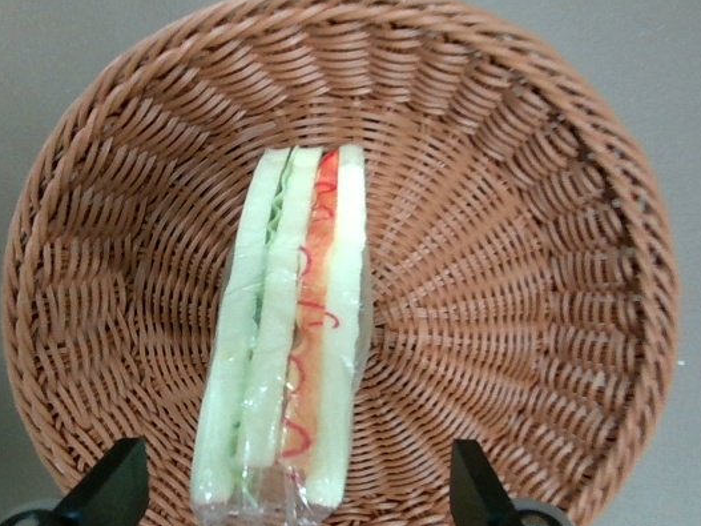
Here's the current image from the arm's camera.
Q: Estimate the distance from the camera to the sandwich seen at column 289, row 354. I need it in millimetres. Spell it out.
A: one hundred seventy-three millimetres
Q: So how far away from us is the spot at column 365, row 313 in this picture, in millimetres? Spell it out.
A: two hundred five millimetres
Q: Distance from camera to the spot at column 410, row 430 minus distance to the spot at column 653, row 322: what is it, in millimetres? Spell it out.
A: fifty-four millimetres
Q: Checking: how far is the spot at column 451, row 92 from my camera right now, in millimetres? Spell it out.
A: two hundred thirty-one millimetres
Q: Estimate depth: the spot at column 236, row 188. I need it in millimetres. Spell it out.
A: two hundred fifty millimetres
